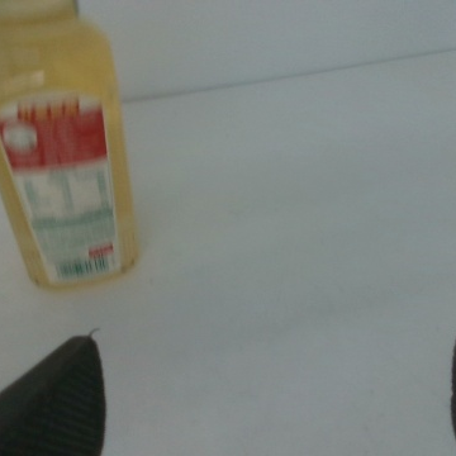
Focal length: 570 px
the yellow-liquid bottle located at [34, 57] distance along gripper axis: 13 centimeters
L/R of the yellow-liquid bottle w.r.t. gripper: left
